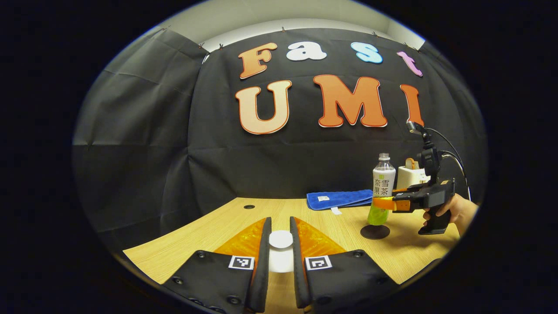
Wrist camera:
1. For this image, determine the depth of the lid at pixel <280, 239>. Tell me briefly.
It's 0.102 m away.
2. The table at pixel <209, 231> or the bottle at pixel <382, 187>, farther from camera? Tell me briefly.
The table is the more distant one.
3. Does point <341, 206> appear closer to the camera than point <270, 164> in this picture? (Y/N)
Y
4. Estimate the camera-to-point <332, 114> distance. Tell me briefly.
Its depth is about 0.606 m.
